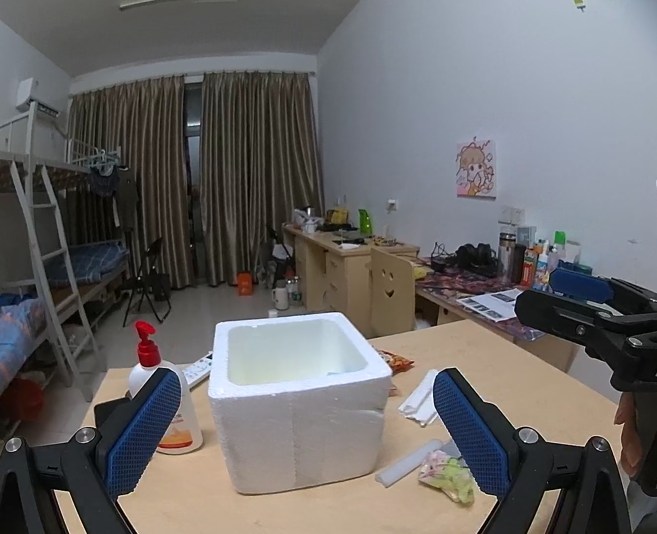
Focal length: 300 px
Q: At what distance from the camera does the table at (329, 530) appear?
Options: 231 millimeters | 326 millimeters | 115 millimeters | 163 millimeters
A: 231 millimeters
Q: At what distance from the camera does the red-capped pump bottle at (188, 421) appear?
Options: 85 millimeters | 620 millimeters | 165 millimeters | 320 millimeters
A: 320 millimeters
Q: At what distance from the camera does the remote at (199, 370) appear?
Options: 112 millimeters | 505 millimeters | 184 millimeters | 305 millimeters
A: 505 millimeters
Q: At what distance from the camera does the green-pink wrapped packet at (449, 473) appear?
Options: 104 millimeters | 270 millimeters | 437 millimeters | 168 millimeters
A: 270 millimeters
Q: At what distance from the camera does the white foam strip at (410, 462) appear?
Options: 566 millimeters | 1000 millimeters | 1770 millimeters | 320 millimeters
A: 320 millimeters
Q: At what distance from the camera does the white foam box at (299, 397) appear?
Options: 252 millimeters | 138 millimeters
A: 252 millimeters
